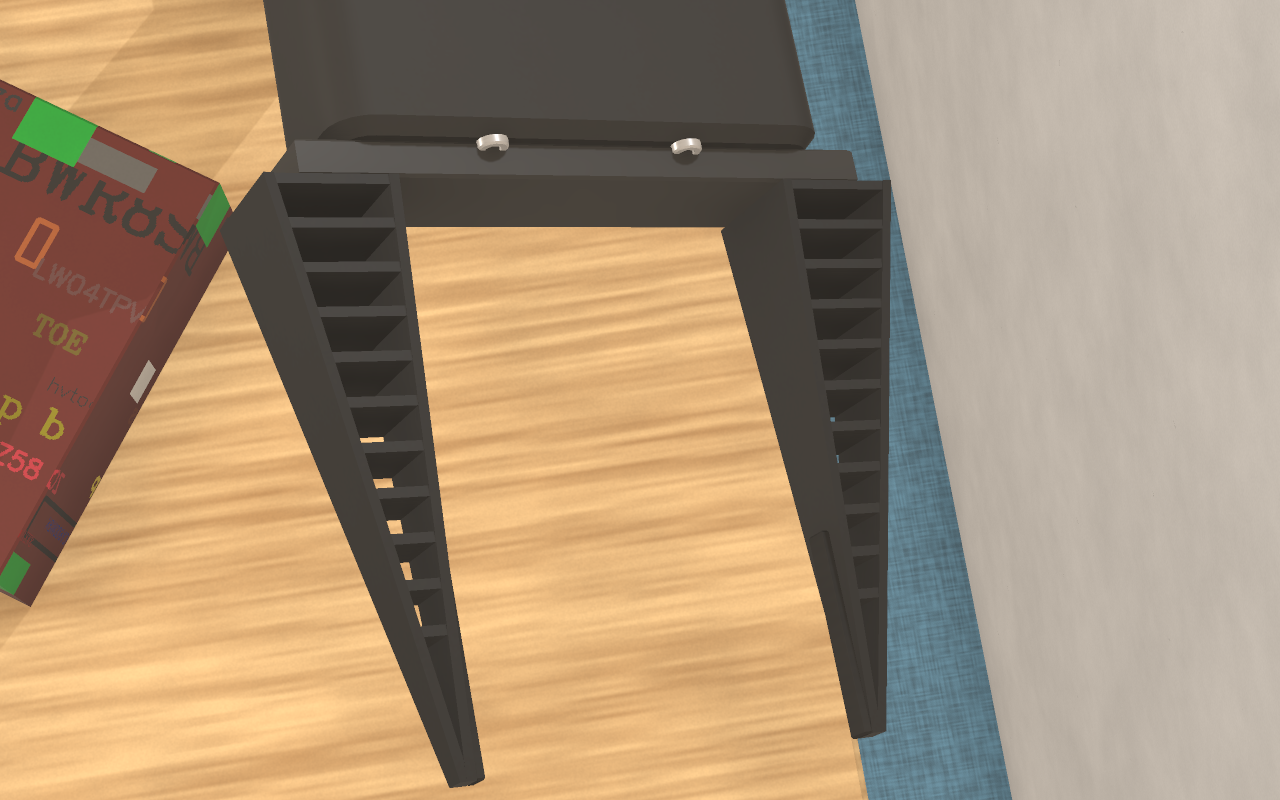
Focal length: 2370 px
From the spot at x=569, y=119, how far is the spot at x=348, y=157 (mm)? A rough figure will do.
Answer: 37
How far from the spot at x=1160, y=85 is the spot at x=175, y=256 (mm)? A rough figure will do.
Answer: 365
Measure how far the spot at x=904, y=263 and the spot at x=804, y=761 are from each other. Measure in mm. A rough figure will do.
Answer: 741
